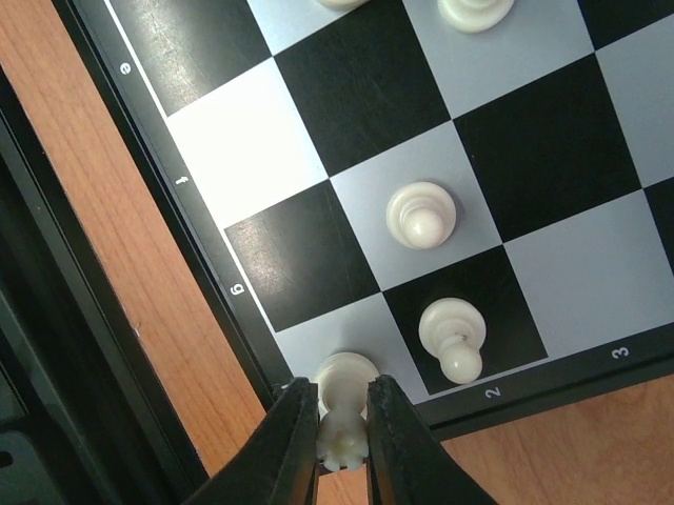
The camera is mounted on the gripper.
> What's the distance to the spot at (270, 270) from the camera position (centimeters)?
10.9
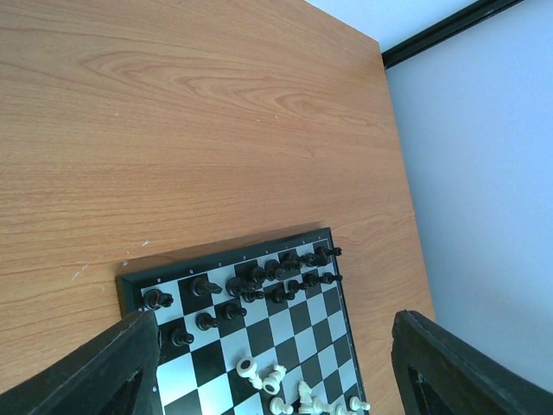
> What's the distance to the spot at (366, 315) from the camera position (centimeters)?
51.2
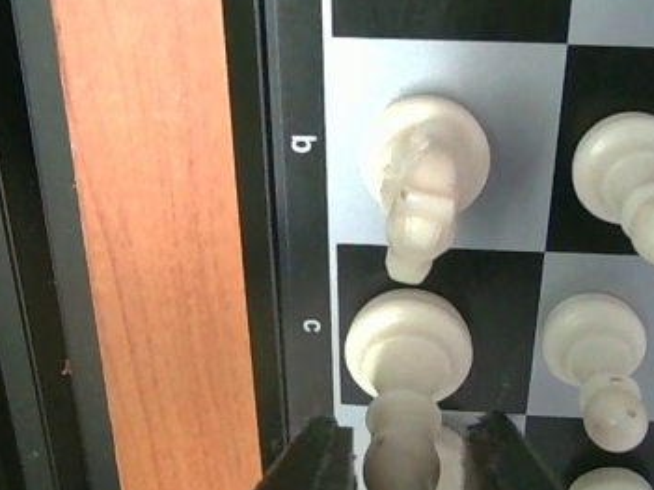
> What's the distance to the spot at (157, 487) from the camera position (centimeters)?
17.0
